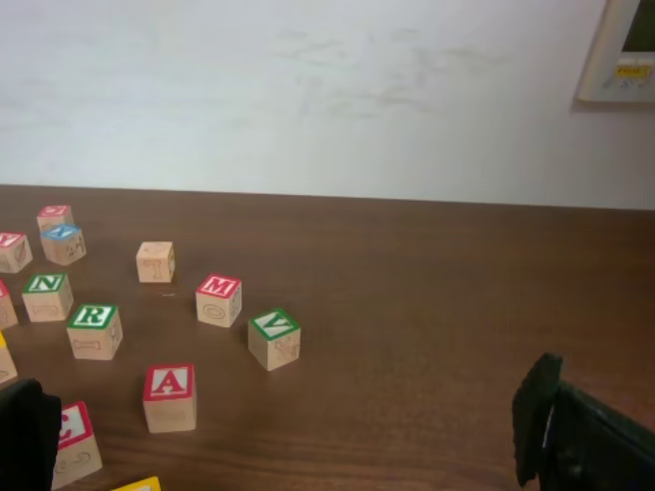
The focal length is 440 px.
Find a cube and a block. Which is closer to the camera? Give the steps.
Cube: pixel (274, 329), depth ≈ 32.9 cm
Block: pixel (168, 390), depth ≈ 27.7 cm
Depths: 27.7 < 32.9
Closer to the camera: block
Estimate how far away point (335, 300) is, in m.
0.412
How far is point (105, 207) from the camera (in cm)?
58.7
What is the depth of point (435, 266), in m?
0.464
